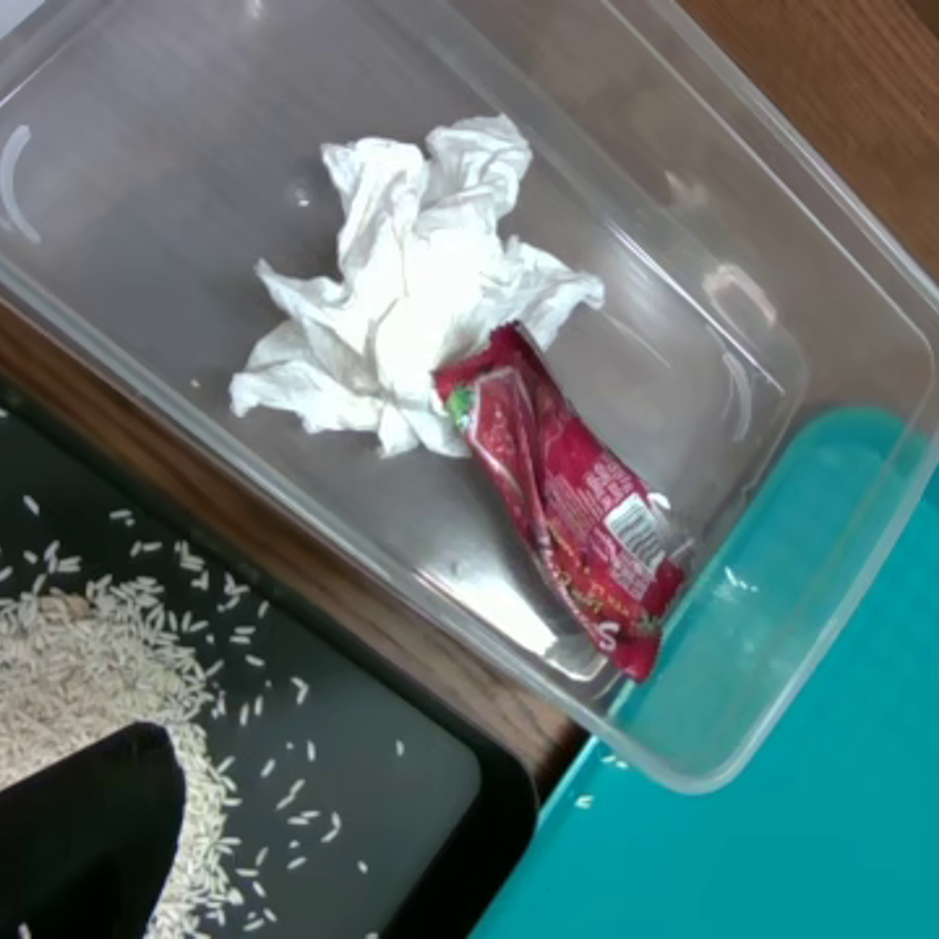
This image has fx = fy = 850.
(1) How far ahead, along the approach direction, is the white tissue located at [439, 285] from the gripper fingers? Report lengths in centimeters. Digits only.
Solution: 20.4
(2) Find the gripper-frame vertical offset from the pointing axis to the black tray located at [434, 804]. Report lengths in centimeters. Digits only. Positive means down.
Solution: 17.9
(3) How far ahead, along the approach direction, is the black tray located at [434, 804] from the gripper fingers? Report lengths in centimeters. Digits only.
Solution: 15.9
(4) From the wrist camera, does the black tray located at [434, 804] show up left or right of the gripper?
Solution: left
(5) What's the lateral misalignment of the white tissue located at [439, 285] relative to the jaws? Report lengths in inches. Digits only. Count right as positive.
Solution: -1.9
